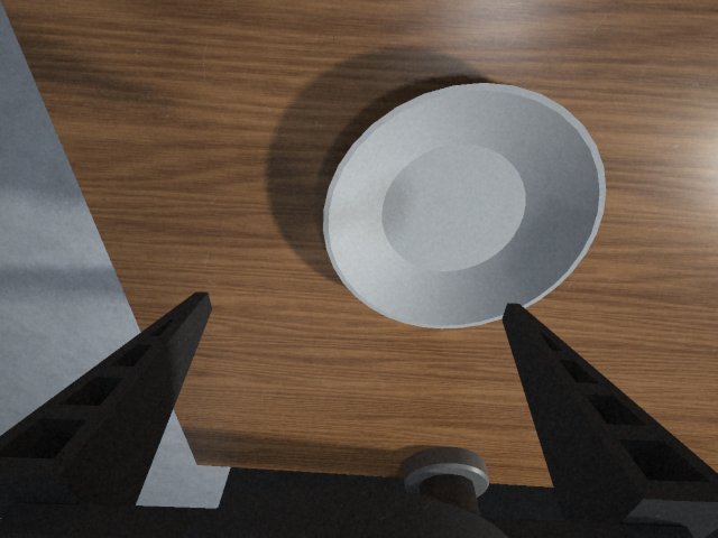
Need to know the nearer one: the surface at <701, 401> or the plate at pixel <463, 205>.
The plate at pixel <463, 205>.
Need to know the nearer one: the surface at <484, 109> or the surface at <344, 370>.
The surface at <484, 109>.
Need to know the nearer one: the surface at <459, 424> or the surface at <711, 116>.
The surface at <711, 116>.
